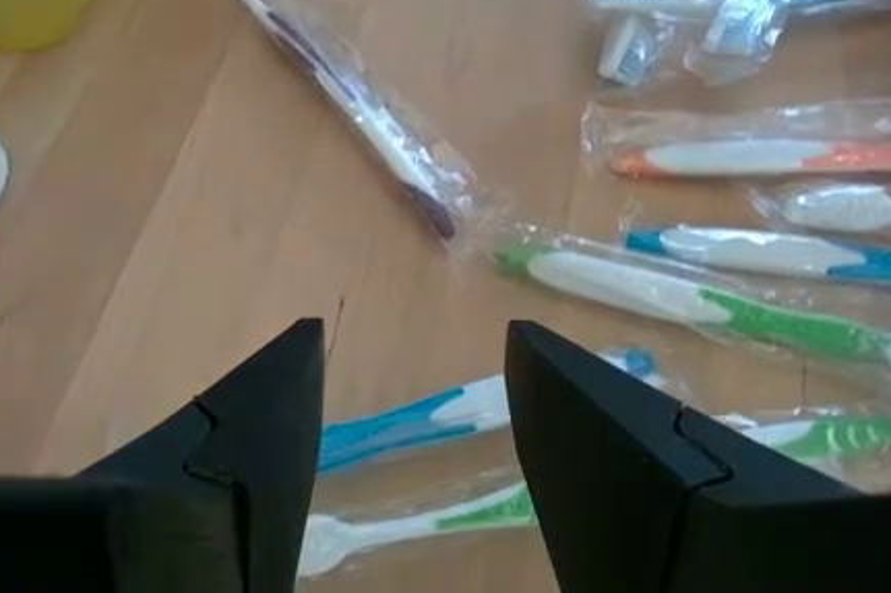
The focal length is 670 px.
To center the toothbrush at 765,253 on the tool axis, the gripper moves 121 mm right and 23 mm down.
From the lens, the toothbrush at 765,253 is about 211 mm away.
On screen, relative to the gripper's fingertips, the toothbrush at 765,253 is higher.
